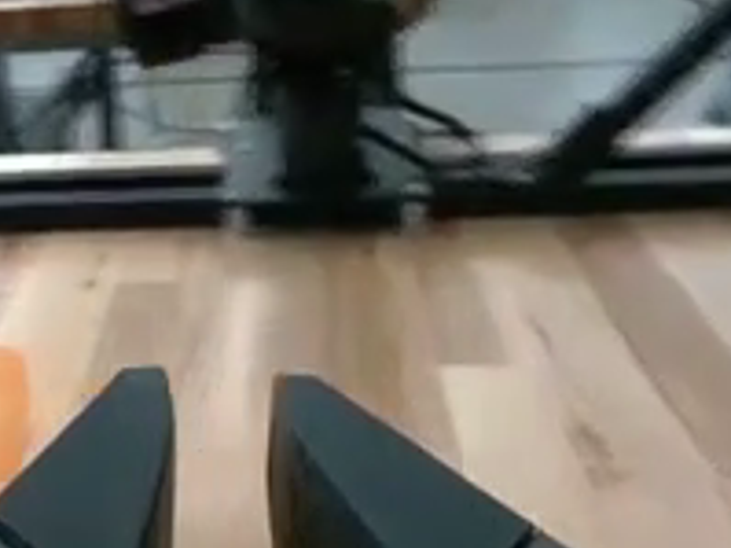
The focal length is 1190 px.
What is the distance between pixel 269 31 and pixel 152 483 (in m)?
0.52

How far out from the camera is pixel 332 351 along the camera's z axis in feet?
1.73

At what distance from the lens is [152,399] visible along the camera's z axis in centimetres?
9.8

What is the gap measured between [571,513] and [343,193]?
0.30 m

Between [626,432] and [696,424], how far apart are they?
0.03 metres

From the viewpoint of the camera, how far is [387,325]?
1.809 feet

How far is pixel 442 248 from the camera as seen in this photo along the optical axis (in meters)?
0.64

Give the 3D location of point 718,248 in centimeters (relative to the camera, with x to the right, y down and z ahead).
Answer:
(16.9, -1.3, 63.6)

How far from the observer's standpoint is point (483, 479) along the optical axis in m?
0.44

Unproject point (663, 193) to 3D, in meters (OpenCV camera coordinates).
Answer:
(0.156, -0.044, 0.690)

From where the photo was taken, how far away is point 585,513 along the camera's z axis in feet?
1.38

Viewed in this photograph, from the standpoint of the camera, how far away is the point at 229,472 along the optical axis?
437 millimetres

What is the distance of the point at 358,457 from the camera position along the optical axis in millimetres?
88

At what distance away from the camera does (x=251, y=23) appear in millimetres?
576

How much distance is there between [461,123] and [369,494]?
69.4 centimetres

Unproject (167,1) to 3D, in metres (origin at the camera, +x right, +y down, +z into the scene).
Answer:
(-0.095, -0.130, 0.559)
